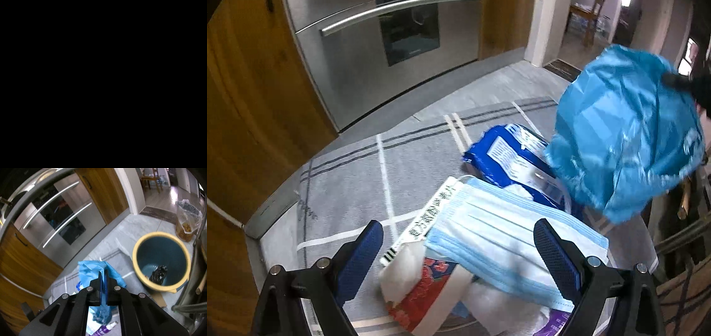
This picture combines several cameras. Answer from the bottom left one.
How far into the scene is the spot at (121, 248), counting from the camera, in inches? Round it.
About 26 in.
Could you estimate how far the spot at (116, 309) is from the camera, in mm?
About 232 mm from the camera.
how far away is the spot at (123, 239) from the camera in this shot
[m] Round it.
Its depth is about 0.72 m.
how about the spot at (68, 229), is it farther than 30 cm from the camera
yes
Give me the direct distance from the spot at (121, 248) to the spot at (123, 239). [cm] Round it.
Just about 10 cm.
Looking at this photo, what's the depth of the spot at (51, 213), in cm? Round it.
The spot at (51, 213) sits about 41 cm away.
